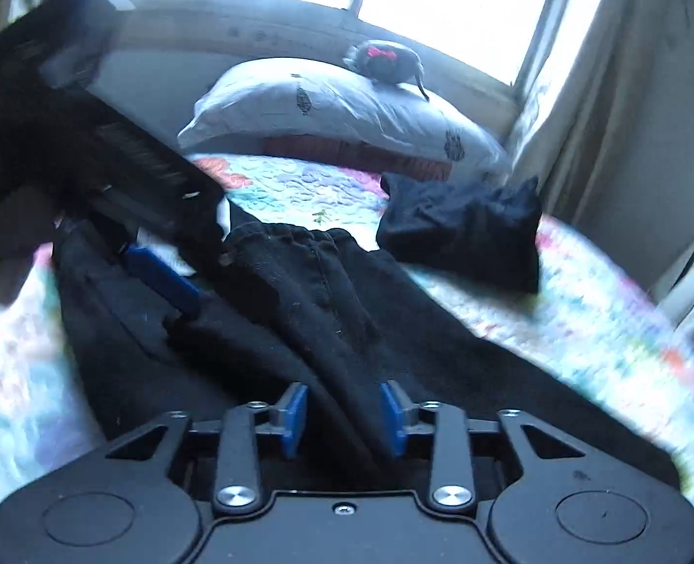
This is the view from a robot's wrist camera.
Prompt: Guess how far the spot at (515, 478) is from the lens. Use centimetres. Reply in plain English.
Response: The photo places the spot at (515, 478) at a depth of 6.2 centimeters.

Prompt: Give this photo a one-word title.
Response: Laundry

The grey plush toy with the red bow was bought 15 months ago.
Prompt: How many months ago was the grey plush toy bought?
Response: The grey plush toy was bought 15 months ago.

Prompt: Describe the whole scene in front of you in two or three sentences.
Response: A black garment is spread out on a bed with a colourful, floral-looking cover, and a folded black cloth bundle lies beyond it. At the far end is a white pillow with a small grey plush toy with a red bow on top, beneath a bright window with a curtain to the right. Another dark robotic arm or gripper reaches in from the left.

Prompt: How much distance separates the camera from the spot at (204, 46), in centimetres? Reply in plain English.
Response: From the viewpoint of this photo, the spot at (204, 46) is 74.9 centimeters away.

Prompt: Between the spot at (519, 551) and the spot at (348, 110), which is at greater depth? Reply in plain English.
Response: Comparing how far the spot at (519, 551) and the spot at (348, 110) are from the camera, the farther is the spot at (348, 110).

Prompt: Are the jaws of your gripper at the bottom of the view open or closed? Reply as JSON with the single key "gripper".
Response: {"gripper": "open"}

